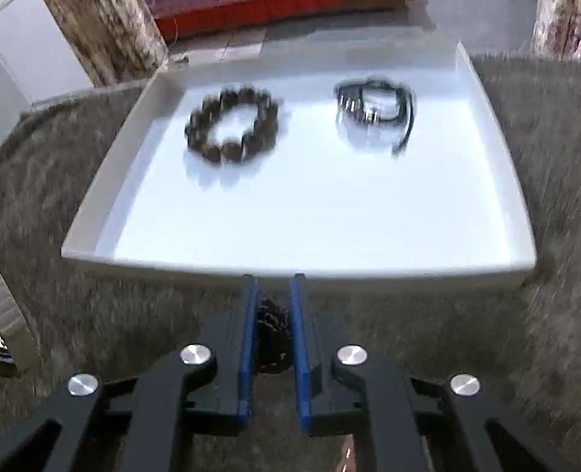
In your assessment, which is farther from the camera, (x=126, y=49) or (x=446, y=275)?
(x=126, y=49)

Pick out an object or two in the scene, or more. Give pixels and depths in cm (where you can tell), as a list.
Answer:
- brown bead bracelet [233,126]
- black cord bracelet [375,109]
- white tray [504,166]: 22.2 cm

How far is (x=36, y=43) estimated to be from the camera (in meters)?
0.90

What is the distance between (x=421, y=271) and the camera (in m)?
0.19

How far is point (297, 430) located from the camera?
0.19 meters

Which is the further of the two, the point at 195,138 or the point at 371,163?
the point at 195,138

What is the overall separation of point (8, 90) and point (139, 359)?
1.17m

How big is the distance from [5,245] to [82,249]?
0.15 meters

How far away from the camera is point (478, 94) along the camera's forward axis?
10.28 inches

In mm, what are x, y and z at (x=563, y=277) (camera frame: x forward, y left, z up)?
(199, -184, -34)

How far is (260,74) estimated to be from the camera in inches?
14.15

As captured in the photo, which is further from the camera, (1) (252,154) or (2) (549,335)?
(1) (252,154)

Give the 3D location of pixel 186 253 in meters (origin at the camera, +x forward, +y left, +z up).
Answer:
(0.270, 0.078, -0.014)

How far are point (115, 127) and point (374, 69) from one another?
29.5 cm

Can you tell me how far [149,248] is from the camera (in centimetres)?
27.9

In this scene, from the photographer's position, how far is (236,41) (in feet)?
6.43

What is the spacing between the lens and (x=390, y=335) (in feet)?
0.69

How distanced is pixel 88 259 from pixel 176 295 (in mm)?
71
